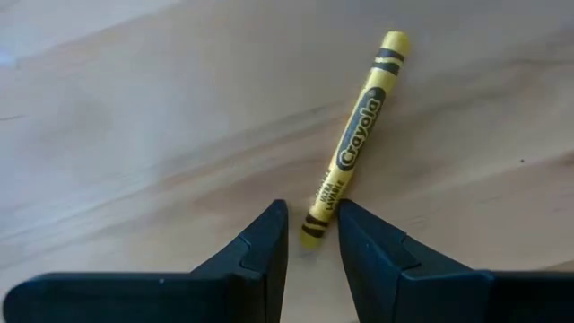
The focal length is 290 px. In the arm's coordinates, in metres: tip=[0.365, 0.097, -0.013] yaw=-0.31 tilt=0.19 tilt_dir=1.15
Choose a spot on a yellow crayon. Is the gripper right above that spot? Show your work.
Yellow crayon: pixel (354, 138)
Spot straight below the gripper: (315, 214)
Gap right in the image ≈ 0.012 m
Gap up in the image ≈ 0.029 m
Image right, in the arm's axes = (cos(yaw), sin(yaw)) = (cos(-0.31), sin(-0.31)) = (0.952, -0.305)
Image up, in the arm's axes = (-sin(yaw), cos(yaw)) = (0.305, 0.952)
Move = gap right · image right + gap up · image up = 0.012 · (0.952, -0.305) + 0.029 · (0.305, 0.952) = (0.020, 0.024) m
Goal = tip + move = (0.365, 0.097) + (0.020, 0.024) = (0.385, 0.121) m
Distance to move = √(0.020² + 0.024²) = 0.031 m
Lined up (within 0.02 m)? 0.031 ≥ 0.02, so no
